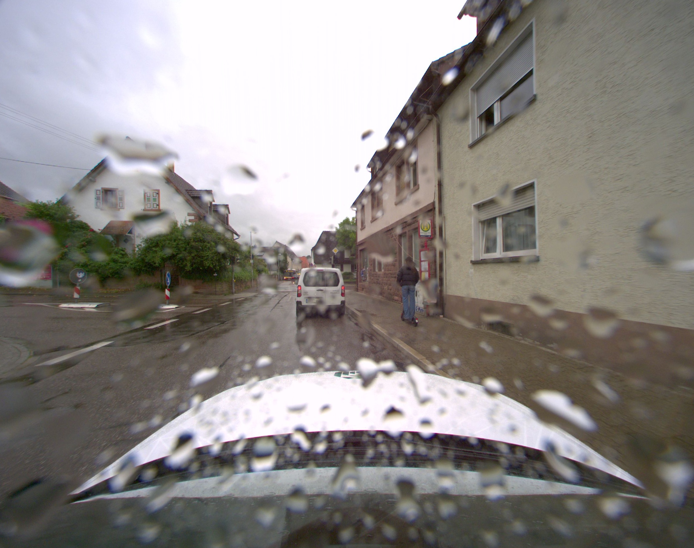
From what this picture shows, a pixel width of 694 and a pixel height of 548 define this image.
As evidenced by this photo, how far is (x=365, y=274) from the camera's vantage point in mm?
18566

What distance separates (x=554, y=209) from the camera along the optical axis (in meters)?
4.38

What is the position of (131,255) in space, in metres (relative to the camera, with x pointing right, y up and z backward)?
(-14.71, 1.09, -17.35)

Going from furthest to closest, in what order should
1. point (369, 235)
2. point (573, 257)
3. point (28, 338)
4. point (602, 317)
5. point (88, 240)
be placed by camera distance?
point (88, 240) > point (369, 235) > point (28, 338) > point (573, 257) > point (602, 317)

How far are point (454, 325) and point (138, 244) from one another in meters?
19.0

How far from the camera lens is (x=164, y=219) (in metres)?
20.1

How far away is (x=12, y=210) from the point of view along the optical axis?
67.9 feet

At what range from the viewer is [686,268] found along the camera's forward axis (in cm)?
291

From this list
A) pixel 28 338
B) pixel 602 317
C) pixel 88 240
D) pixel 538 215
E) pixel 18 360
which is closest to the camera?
pixel 602 317

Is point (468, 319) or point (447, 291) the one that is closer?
point (468, 319)

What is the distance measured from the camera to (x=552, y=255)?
444 centimetres

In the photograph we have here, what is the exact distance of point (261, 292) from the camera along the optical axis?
76.5ft

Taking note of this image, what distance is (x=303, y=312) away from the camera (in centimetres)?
884

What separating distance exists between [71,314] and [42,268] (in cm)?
1013

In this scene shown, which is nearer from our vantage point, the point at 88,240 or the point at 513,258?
the point at 513,258

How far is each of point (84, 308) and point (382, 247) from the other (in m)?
14.0

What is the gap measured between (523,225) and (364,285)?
13.0 m

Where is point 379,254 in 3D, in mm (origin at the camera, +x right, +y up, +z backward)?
(1577, 1025, -14733)

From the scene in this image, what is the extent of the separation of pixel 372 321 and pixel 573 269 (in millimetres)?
4939

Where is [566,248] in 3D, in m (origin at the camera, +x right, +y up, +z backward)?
(3.48, 0.38, -4.21)

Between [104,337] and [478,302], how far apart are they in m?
9.56

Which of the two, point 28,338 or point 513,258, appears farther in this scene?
point 28,338

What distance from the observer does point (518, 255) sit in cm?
538
